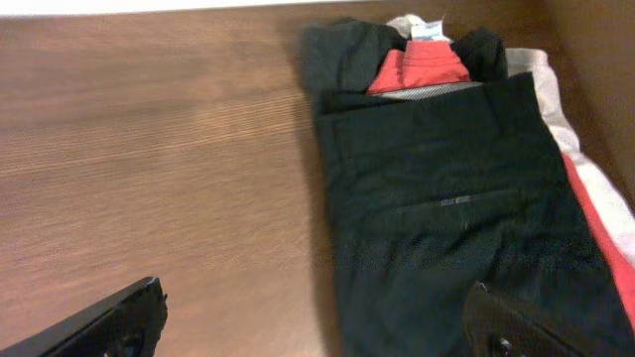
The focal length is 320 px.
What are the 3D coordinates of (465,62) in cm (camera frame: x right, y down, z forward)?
(15.8, -12.0, 33.5)

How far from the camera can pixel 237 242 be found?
274mm

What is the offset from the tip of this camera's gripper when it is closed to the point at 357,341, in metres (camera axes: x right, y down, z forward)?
(0.035, 0.097, 0.162)

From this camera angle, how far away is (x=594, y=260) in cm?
26.7

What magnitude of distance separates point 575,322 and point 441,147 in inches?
6.88

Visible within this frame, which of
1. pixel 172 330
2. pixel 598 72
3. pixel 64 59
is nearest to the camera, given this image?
pixel 172 330

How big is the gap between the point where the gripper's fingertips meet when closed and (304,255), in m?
0.192

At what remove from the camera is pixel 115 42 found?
298 mm

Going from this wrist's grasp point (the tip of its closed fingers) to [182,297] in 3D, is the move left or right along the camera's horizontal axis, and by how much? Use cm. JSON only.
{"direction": "left", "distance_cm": 10.4}

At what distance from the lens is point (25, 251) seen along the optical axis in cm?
23.8

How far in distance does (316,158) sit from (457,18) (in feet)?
0.919

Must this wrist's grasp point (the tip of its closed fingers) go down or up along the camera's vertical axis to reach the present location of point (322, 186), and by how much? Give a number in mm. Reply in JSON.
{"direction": "up", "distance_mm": 26}

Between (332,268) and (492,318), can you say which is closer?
(492,318)

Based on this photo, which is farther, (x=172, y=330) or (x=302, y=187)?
(x=302, y=187)

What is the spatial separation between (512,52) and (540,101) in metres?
0.070

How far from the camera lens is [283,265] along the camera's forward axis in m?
0.277

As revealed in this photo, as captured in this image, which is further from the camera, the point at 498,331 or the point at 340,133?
the point at 340,133

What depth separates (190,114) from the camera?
0.295 metres

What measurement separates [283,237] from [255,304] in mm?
59

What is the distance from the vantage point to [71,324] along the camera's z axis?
2.52 inches

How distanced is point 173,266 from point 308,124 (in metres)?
0.175

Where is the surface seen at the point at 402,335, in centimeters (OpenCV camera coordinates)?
(7.1, 12.8, 25.8)

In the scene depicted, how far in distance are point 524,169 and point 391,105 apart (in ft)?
0.443

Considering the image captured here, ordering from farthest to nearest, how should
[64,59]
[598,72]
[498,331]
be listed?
[598,72], [64,59], [498,331]

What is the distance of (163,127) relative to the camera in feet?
0.940

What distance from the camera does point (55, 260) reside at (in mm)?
240

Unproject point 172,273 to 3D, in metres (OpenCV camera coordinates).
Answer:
(-0.114, 0.077, 0.256)
